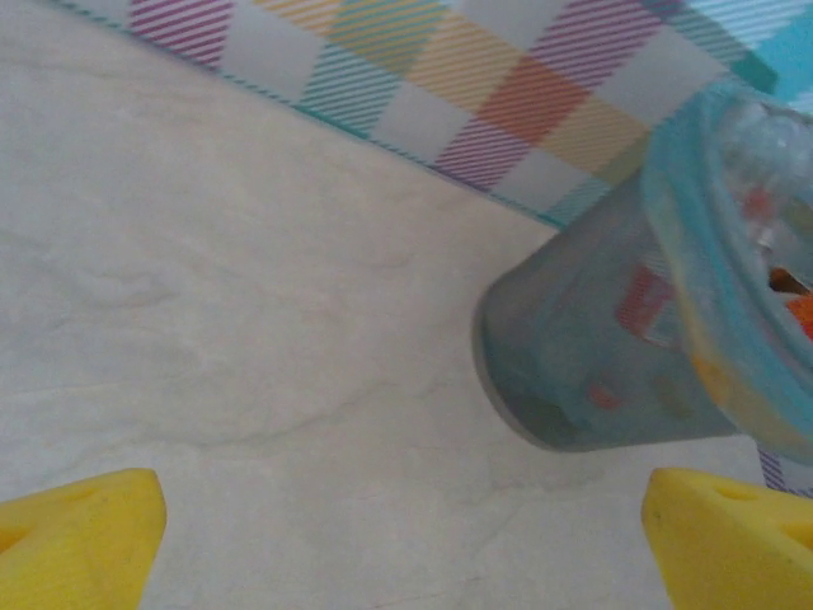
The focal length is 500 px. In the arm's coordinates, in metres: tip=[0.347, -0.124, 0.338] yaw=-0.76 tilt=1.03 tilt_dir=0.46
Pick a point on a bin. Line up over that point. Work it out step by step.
Bin: pixel (591, 345)
Where the gripper would land: (176, 547)
Error right in the picture ≈ 0.260 m
Error up in the picture ≈ 0.143 m
Picture right, in the arm's axes = (cos(yaw), sin(yaw)) = (cos(-0.76), sin(-0.76)) = (0.725, -0.689)
Picture up, in the arm's axes = (-sin(yaw), cos(yaw)) = (0.689, 0.725)
Move = error right × picture right + error up × picture up = 0.260 × (0.725, -0.689) + 0.143 × (0.689, 0.725) = (0.287, -0.075) m
Goal = tip + move = (0.347, -0.124) + (0.287, -0.075) = (0.634, -0.199) m
Length of the move = √(0.287² + (-0.075)²) = 0.297 m
Lined up before the move (within 0.02 m)? 0.297 ≥ 0.02, so no
